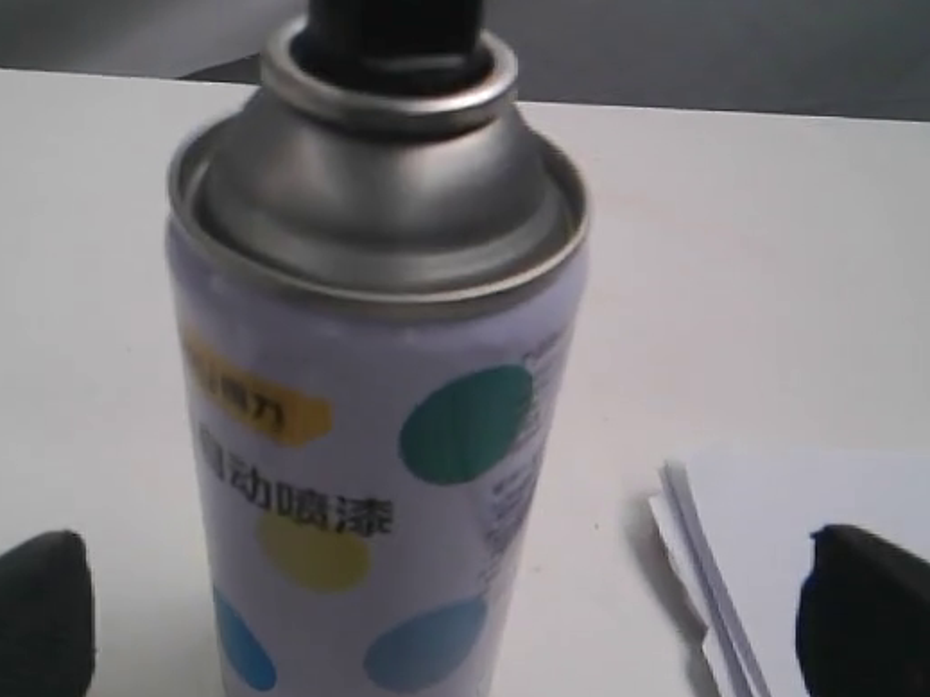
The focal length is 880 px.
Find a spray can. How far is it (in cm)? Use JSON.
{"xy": [377, 237], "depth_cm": 10.5}
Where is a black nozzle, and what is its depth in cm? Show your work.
Pixel: (368, 45)
Edge pixels: (292, 48), (482, 48)
Apparent span = 482 − 292 = 190 px
True span ≈ 2.3 cm
Distance = focal length × true span / apparent span = 880 × 2.3 / 190 = 10.7 cm
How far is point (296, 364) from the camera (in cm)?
10.8
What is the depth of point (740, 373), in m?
0.306
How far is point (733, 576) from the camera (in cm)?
23.0
